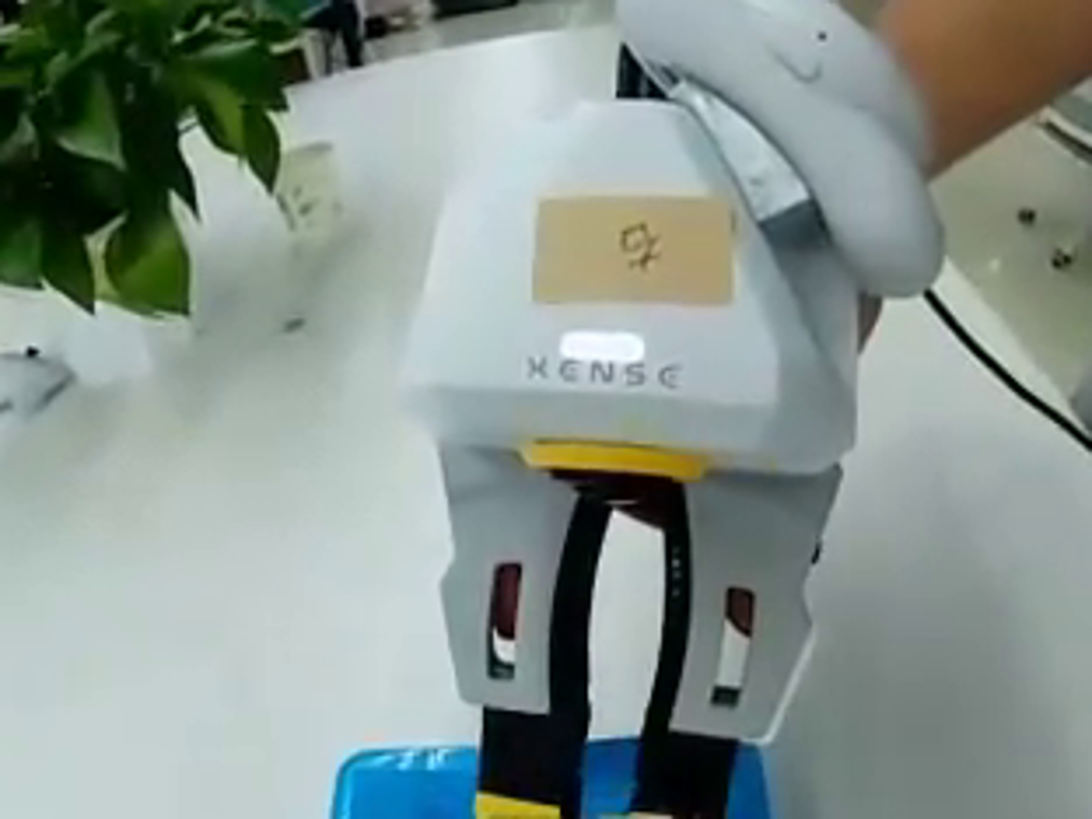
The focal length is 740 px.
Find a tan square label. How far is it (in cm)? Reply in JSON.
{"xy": [603, 246], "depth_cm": 8.9}
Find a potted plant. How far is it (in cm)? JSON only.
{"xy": [64, 183], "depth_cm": 34.0}
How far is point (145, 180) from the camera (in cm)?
36.9
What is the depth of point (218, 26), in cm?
37.4
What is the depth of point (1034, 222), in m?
2.064
